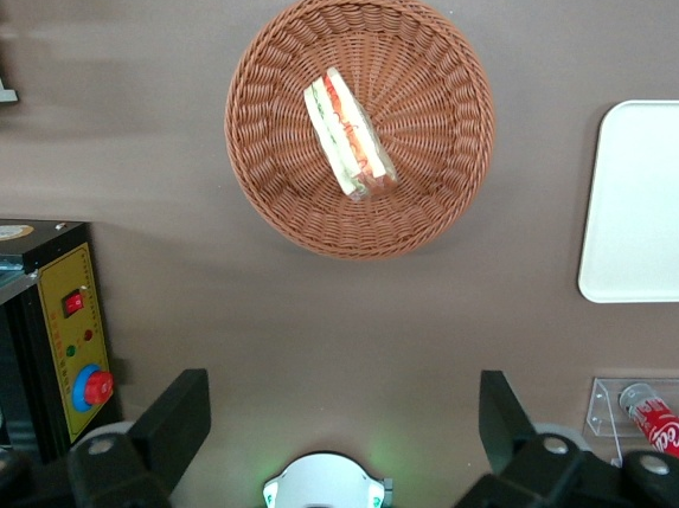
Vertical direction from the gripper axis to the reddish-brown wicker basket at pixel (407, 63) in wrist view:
Up.
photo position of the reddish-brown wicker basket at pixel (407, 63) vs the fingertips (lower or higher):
Higher.
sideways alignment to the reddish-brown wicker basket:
Right by 0.042 m.
